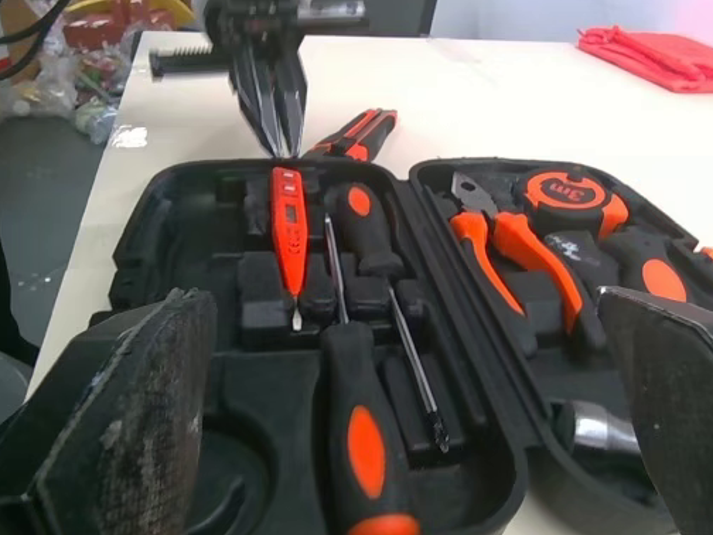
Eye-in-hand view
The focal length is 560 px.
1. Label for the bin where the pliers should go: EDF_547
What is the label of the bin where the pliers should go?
EDF_547
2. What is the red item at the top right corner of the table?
a red cloth
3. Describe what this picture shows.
A black case holding orange and black hand tools lies on a pale table, with gripper fingers at the sides of the view and another gripper behind it.
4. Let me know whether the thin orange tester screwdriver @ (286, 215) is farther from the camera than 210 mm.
Yes.
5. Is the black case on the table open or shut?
open
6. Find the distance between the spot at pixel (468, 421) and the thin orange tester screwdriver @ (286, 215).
About 136 mm.
